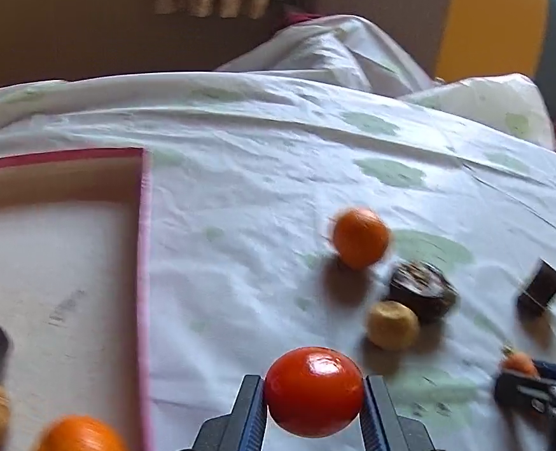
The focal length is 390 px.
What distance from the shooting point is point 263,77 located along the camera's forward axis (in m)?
0.425

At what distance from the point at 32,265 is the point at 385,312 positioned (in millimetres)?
200

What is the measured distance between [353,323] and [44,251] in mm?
188

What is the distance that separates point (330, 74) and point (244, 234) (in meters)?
0.423

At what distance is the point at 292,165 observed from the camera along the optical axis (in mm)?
317

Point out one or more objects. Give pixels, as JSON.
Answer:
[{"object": "tray", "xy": [143, 246]}]

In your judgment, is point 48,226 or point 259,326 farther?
point 48,226

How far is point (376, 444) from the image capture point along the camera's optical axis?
8.0 cm

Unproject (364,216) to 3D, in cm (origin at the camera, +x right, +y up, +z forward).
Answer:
(5.0, 0.6, 22.5)

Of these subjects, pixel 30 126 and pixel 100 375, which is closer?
pixel 100 375

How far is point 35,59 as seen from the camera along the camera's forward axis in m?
1.072

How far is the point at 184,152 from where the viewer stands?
30.9 centimetres

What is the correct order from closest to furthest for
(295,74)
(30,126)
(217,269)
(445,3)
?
(217,269) → (30,126) → (295,74) → (445,3)

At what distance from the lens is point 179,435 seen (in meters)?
0.144

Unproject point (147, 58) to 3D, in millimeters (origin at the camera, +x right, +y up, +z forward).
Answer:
(-418, 543, 1123)

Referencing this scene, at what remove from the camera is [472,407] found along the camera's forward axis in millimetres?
170

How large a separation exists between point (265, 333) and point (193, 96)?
0.278 meters

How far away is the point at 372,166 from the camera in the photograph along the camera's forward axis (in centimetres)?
33.8
